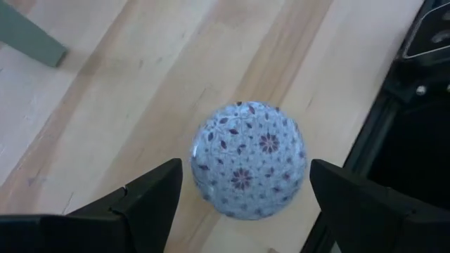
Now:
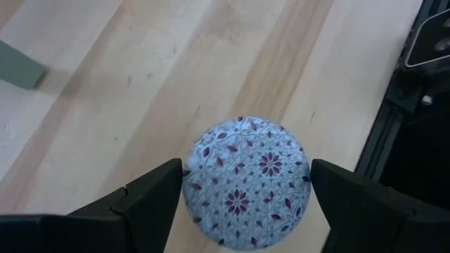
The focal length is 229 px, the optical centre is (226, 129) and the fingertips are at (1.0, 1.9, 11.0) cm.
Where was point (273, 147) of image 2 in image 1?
[271, 127]
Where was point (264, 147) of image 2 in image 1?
[262, 128]
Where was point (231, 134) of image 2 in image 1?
[232, 119]
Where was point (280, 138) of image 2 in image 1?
[277, 119]
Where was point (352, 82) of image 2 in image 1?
[351, 72]
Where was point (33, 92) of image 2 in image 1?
[55, 70]
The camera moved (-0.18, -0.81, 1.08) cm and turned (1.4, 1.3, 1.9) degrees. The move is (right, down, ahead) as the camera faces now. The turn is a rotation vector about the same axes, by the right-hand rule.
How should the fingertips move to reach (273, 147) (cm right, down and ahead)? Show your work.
In image 1: (271, 127)
Lens distortion: small
With the camera's turn undone = (271, 127) rotated by (-1.4, -1.3, -1.9) degrees = (266, 131)
Parallax in y = 131 − 147 = -16 px
Pixels from centre = 131 − 129 = 2 px
Depth = (focal length × move down − pixels from centre × move ahead) ÷ parallax = (229 × (-0.81) − 2 × 1.08) ÷ (-16) = (-185.49 − 2.16) ÷ (-16) = -187.65 ÷ (-16) = 11.7 cm
Right of the camera = (x − centre x) × depth ÷ focal length = (273 − 226) × 11.7 ÷ 229 = 2.4 cm
Down from the camera = (y − centre y) × depth ÷ focal length = (147 − 129) × 11.7 ÷ 229 = 0.9 cm
From the fingertips = (right, down, depth) − fingertips = (2.4, 0.9, 11.7) − (1.0, 1.9, 11.0) = (1.4, -1.0, 0.7) cm
If I closed now, would that point be between the fingertips? maybe
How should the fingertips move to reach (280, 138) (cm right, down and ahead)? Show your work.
In image 1: (277, 119)
Lens distortion: small
With the camera's turn undone = (277, 119) rotated by (-1.4, -1.3, -1.9) degrees = (271, 123)
Parallax in y = 123 − 138 = -15 px
Pixels from centre = 123 − 129 = -6 px
Depth = (focal length × move down − pixels from centre × move ahead) ÷ parallax = (229 × (-0.81) − (-6) × 1.08) ÷ (-15) = (-185.49 − (-6.48)) ÷ (-15) = -179.01 ÷ (-15) = 11.9 cm
Right of the camera = (x − centre x) × depth ÷ focal length = (280 − 226) × 11.9 ÷ 229 = 2.8 cm
Down from the camera = (y − centre y) × depth ÷ focal length = (138 − 129) × 11.9 ÷ 229 = 0.5 cm
From the fingertips = (right, down, depth) − fingertips = (2.8, 0.5, 11.9) − (1.0, 1.9, 11.0) = (1.8, -1.4, 0.9) cm
If I closed now, would that point be between the fingertips? maybe
